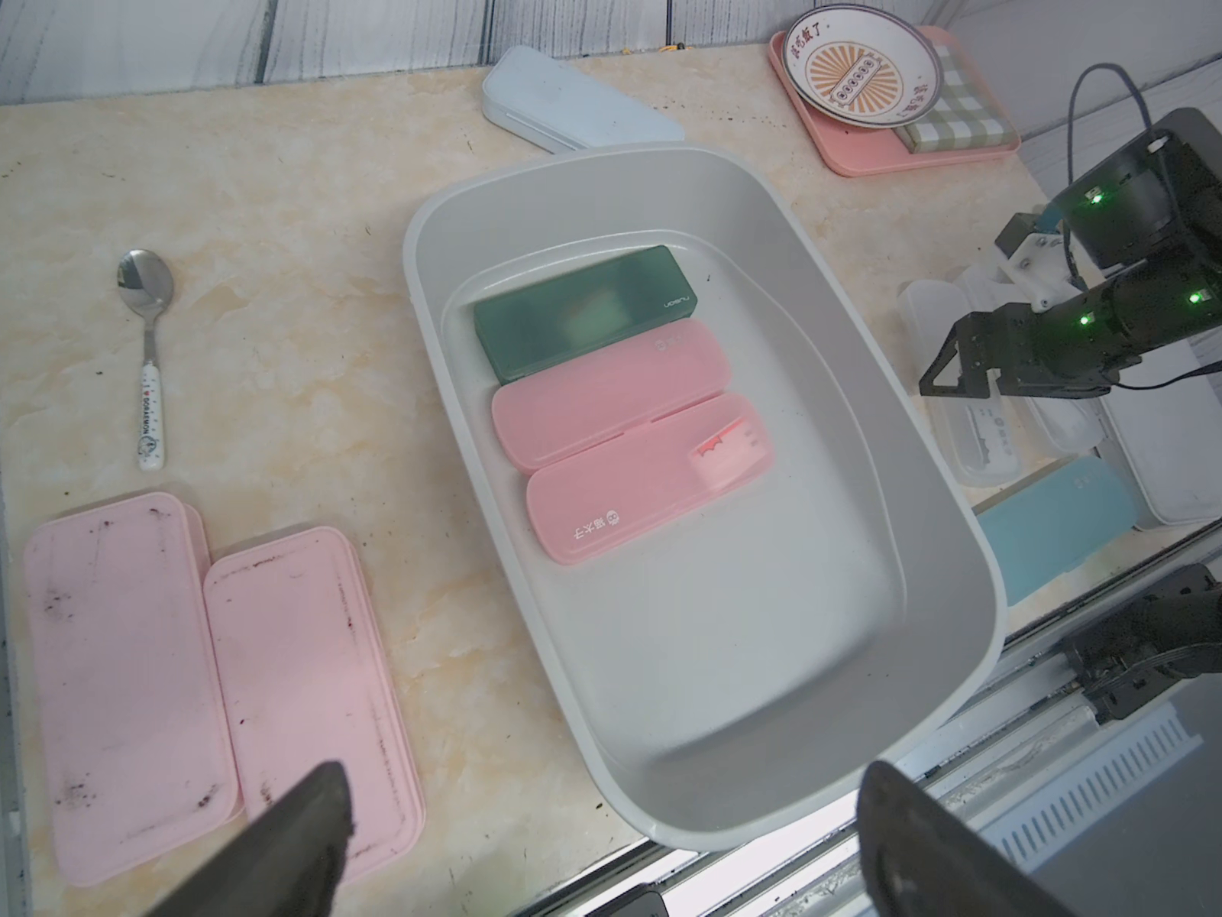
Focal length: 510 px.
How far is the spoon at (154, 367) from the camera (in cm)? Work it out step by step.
Physical size ≈ 15.0 cm
Edge pixels: (141, 249), (164, 444)
Size in the image = √((164 - 141)² + (444 - 249)²) = 196 px
Distance from the camera = focal length × physical size / size in the image = 510 × 15.0 / 196 = 39.0 cm
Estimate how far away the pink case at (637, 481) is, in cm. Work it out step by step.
Physical size ≈ 20.8 cm
Edge pixels: (534, 527), (763, 426)
Size in the image = √((763 - 534)² + (527 - 426)²) = 250 px
Distance from the camera = focal length × physical size / size in the image = 510 × 20.8 / 250 = 42.4 cm
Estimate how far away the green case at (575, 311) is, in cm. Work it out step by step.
Physical size ≈ 18.9 cm
Edge pixels: (482, 346), (681, 272)
Size in the image = √((681 - 482)² + (346 - 272)²) = 212 px
Distance from the camera = focal length × physical size / size in the image = 510 × 18.9 / 212 = 45.5 cm
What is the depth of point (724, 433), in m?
0.425
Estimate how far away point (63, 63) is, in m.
0.427
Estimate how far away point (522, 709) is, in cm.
35.8
